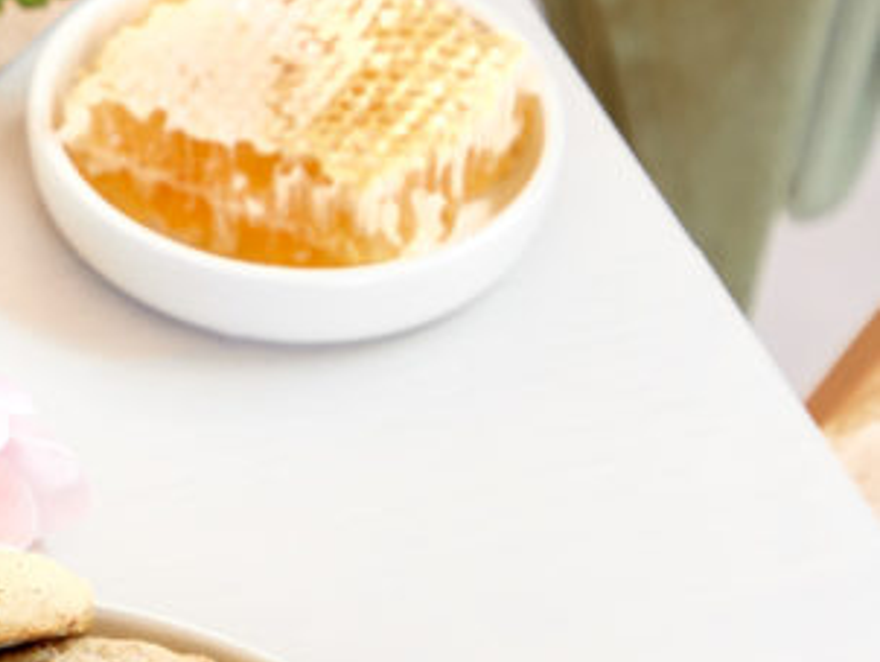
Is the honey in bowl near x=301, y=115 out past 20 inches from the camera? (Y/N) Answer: Y
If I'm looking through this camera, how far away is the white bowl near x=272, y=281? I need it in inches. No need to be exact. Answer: 34
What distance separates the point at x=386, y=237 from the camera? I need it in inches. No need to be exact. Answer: 34
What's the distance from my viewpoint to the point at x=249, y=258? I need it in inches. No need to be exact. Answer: 35
